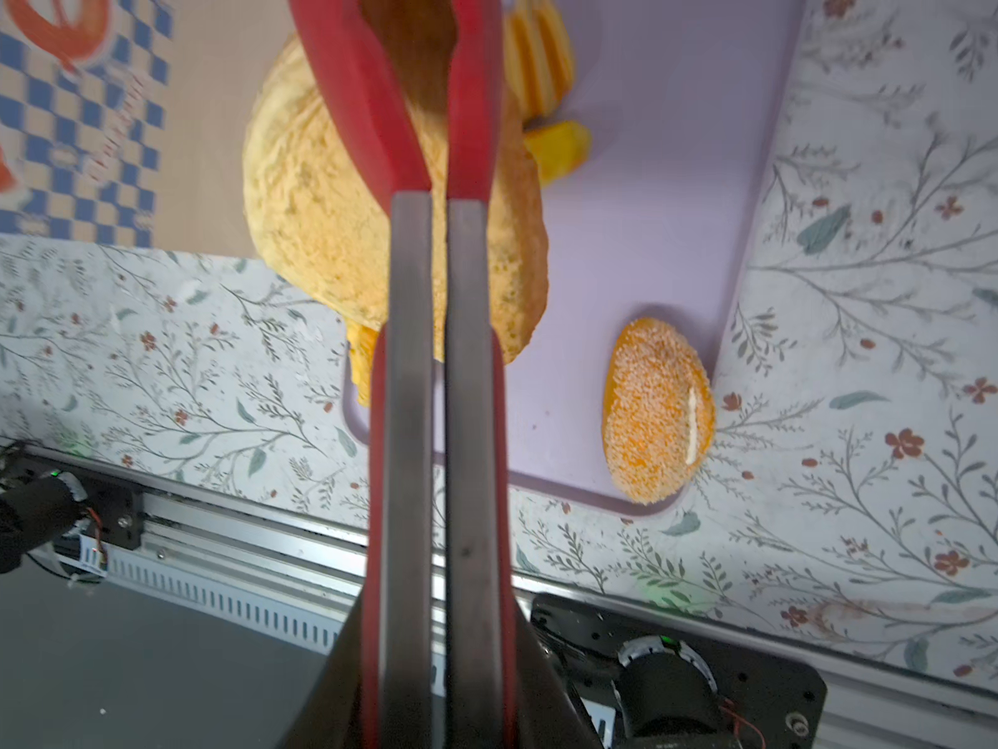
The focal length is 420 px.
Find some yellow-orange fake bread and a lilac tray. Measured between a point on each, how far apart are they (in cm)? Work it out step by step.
Yellow-orange fake bread: at (660, 412), depth ≈ 24.7 cm
Lilac tray: at (677, 97), depth ≈ 26.7 cm
Offset in the image plane ≈ 18.8 cm
Depth offset = 26.7 − 24.7 = 2.0 cm
Distance = √(offset in the image plane² + depth offset²) = √(18.8² + 2.0²) = 18.9 cm
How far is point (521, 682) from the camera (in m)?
0.064
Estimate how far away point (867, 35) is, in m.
0.241
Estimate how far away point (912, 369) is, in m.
0.257
